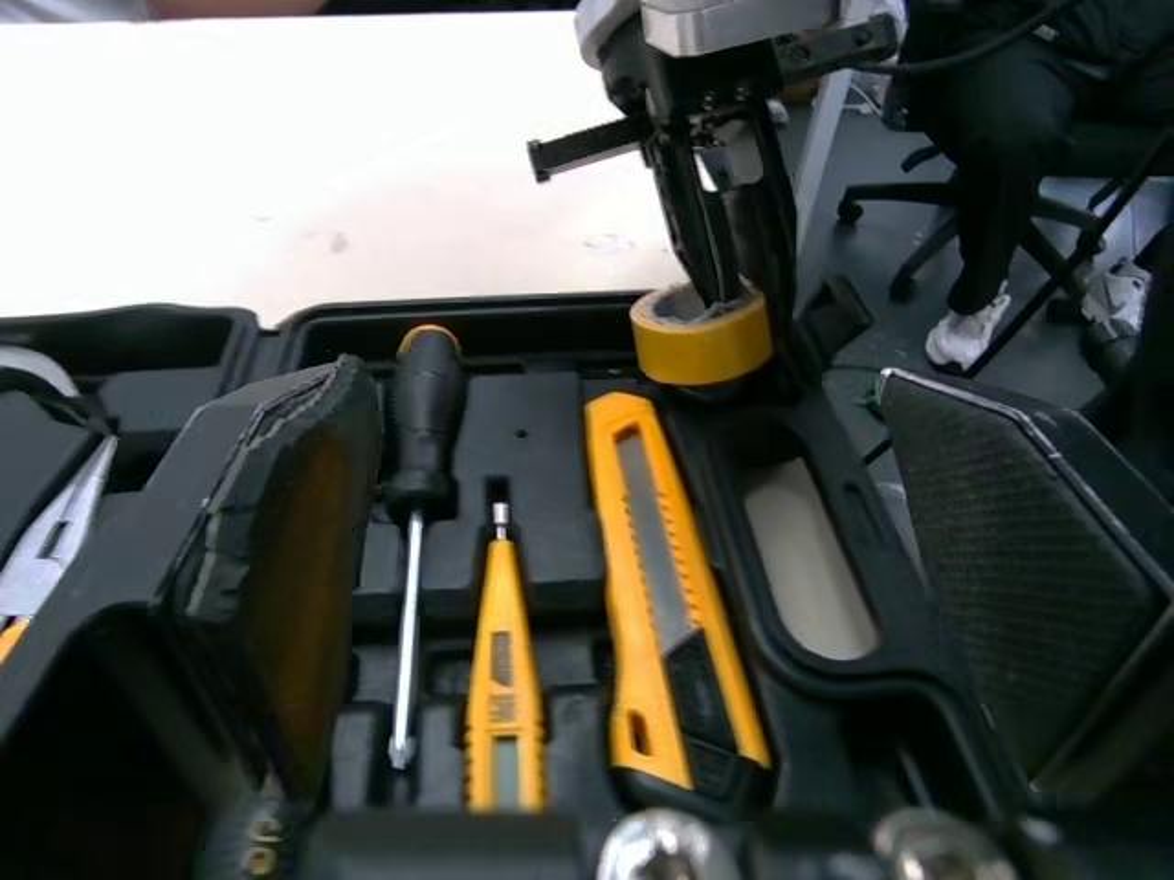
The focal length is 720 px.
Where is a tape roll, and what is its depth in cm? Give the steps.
Position in the image: (690, 343)
Endpoints: (637, 347), (767, 321)
Size in pixels = √((767 − 637)² + (347 − 321)²) = 133 px
Real size ≈ 4.3 cm
Depth = focal length × real size / size in pixels = 720 × 4.3 / 133 = 23.3 cm
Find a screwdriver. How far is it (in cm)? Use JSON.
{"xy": [426, 395], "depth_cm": 24.2}
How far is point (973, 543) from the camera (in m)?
0.08
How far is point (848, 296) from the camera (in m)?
0.25
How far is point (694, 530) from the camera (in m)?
0.22
